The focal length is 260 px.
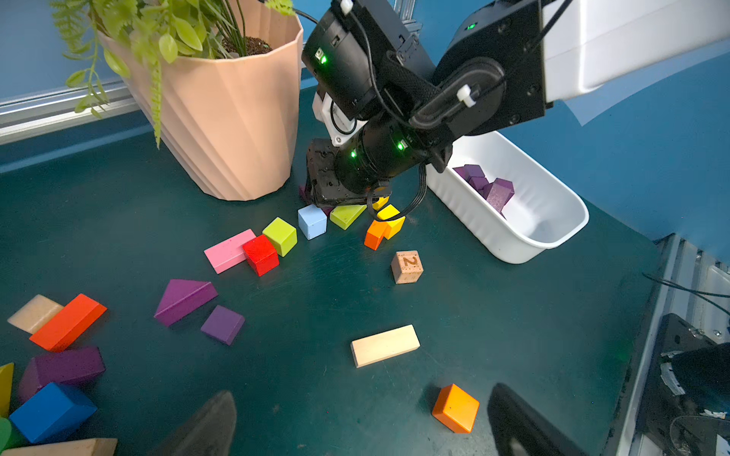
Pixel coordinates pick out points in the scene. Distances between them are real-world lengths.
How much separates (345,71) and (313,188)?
0.487 feet

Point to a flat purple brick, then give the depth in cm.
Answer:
(224,324), 26.4 cm

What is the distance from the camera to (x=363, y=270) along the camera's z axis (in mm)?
340

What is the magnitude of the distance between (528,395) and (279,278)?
0.317m

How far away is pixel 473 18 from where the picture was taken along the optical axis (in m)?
0.163

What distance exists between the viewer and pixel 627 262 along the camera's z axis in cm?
43.1

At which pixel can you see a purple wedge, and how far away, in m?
(184, 300), 0.263 m

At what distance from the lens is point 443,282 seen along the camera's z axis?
350 mm

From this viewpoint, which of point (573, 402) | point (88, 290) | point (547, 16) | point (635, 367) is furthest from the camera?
point (635, 367)

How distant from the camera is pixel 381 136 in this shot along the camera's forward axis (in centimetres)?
20.9

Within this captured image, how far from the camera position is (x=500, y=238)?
1.179ft

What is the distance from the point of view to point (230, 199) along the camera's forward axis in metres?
0.359

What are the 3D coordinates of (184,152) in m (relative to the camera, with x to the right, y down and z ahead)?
(-0.202, -0.103, 0.294)

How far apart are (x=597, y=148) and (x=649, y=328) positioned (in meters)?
0.306

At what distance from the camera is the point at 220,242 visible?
31.3 centimetres

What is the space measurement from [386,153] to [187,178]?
1.034 feet

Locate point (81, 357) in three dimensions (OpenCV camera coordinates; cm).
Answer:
(-25.6, 9.4, 23.4)

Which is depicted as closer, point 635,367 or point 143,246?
point 143,246

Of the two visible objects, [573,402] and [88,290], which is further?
[573,402]

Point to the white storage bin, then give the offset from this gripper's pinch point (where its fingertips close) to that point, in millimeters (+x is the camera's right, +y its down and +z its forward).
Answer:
(513, 244), offset (210, -55, 256)
